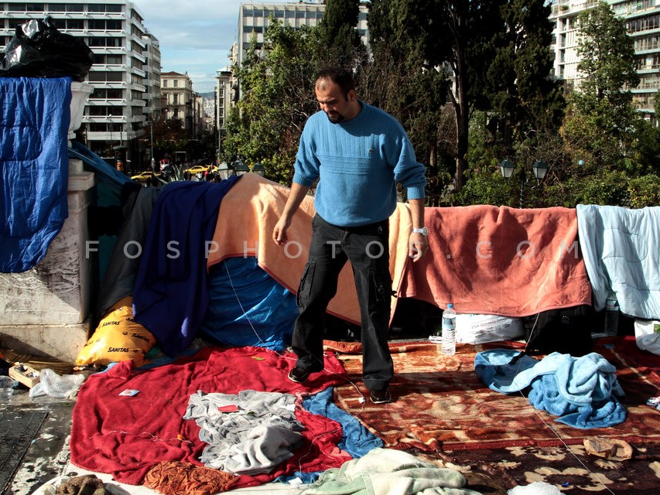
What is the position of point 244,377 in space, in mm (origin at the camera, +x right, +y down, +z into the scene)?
(-552, 841, 4389)

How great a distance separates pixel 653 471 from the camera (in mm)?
3261

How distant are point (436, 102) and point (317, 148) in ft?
70.6

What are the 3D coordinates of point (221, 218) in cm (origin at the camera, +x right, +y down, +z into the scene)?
(-82, -22, 513)

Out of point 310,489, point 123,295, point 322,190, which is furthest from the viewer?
point 123,295

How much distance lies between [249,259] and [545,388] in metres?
2.33

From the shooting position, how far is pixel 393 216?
5.33 metres

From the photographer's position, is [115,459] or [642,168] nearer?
[115,459]

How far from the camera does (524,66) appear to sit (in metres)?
25.2

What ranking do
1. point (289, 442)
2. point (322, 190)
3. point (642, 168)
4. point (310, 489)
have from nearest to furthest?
1. point (310, 489)
2. point (289, 442)
3. point (322, 190)
4. point (642, 168)

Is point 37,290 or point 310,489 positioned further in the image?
point 37,290

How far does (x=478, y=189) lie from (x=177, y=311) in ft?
44.5

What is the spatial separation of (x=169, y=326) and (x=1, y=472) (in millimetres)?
1814

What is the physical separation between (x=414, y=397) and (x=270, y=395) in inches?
34.8

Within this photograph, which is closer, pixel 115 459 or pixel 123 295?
pixel 115 459

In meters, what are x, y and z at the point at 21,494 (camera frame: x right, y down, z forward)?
(-1.35, 1.08, 2.97)

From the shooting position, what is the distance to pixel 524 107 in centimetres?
2625

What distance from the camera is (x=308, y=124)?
4.18 metres

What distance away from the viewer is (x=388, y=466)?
9.29 feet

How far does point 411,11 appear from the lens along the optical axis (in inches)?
967

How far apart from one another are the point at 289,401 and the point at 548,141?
71.7ft

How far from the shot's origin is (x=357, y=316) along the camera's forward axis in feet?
17.1

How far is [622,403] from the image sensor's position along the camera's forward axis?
162 inches
